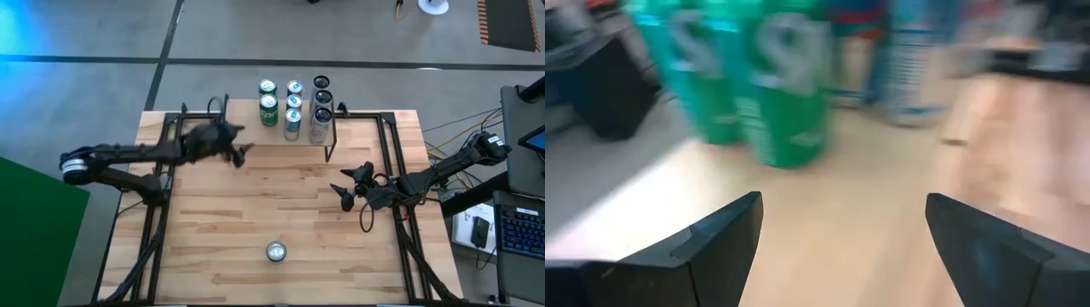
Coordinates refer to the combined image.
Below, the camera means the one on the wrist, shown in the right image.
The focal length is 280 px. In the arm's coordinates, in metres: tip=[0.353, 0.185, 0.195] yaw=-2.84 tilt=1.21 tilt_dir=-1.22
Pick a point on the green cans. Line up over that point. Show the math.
Green cans: pixel (788, 94)
Where the gripper would land: (852, 269)
Error right in the image ≈ -0.029 m
Error up in the image ≈ 0.080 m
Image right, in the arm's axes = (cos(yaw), sin(yaw)) = (cos(-2.84), sin(-2.84)) = (-0.955, -0.297)
Image up, in the arm's axes = (-sin(yaw), cos(yaw)) = (0.297, -0.955)
Move = error right * image right + error up * image up = -0.029 * (-0.955, -0.297) + 0.080 * (0.297, -0.955) = (0.051, -0.068) m
Target = tip + move = (0.353, 0.185) + (0.051, -0.068) = (0.404, 0.117) m
Distance to move = sqrt(0.051^2 + (-0.068)^2) = 0.085 m
Lined up already (within 0.02 m)? 0.085 >= 0.02, so no
